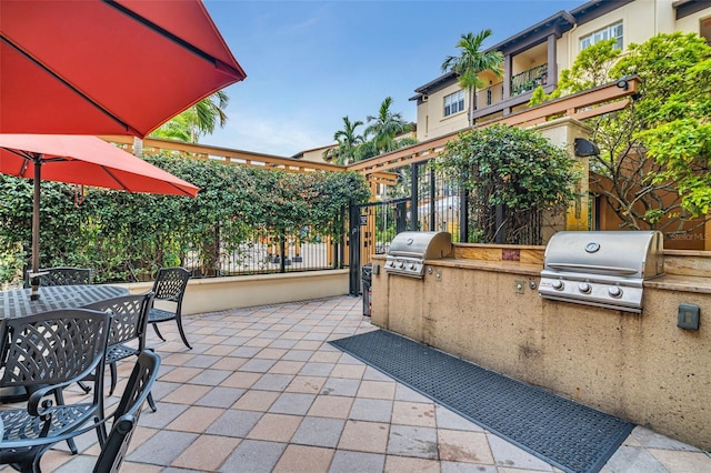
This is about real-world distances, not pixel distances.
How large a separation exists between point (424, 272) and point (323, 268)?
3542mm

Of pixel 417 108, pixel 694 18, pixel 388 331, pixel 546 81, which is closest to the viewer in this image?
pixel 388 331

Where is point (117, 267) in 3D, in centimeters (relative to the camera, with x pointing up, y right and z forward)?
(-50, -386, 521)

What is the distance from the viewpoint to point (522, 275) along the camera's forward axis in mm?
3014

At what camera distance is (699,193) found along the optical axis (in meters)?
5.38

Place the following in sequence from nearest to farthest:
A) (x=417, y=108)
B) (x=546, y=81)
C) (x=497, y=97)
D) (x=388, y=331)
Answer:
1. (x=388, y=331)
2. (x=546, y=81)
3. (x=497, y=97)
4. (x=417, y=108)

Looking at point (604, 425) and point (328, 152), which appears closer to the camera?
point (604, 425)

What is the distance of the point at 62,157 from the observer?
2793 millimetres

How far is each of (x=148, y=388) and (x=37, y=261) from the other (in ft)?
9.38

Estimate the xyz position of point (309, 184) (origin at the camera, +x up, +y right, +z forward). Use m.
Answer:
(1.09, -0.97, 6.79)

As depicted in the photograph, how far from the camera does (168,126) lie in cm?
977

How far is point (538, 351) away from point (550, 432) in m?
0.76

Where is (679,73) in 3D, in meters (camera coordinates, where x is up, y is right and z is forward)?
(3.27, 6.51, 6.46)

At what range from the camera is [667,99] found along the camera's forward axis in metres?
6.46

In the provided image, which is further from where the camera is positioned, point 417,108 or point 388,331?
point 417,108

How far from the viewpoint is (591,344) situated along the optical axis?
2551mm

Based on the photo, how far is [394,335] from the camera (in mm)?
4395

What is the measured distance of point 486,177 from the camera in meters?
4.02

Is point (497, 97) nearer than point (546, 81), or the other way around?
point (546, 81)

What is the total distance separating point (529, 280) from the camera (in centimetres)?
297

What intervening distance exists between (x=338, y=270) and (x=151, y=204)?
376 centimetres

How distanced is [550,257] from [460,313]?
114cm

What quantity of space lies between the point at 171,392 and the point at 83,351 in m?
1.31
